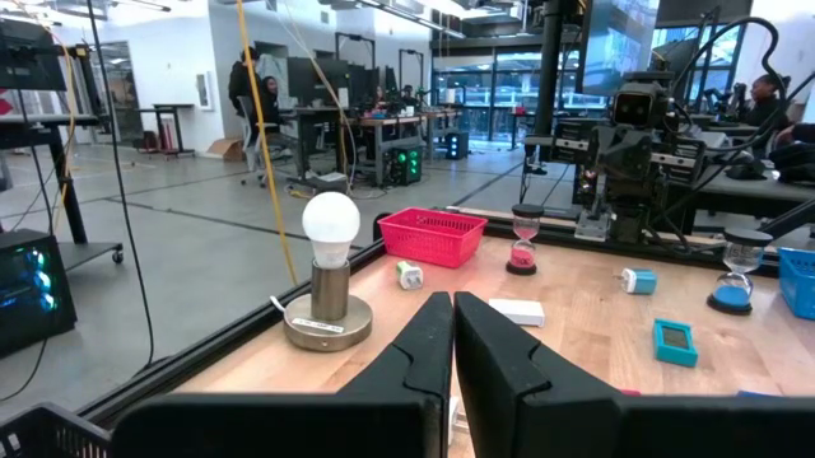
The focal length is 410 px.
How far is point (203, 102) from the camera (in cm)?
571.6
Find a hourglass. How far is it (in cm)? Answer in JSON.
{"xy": [527, 211], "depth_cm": 59.5}
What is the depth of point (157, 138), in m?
5.928
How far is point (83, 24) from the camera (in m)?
4.822
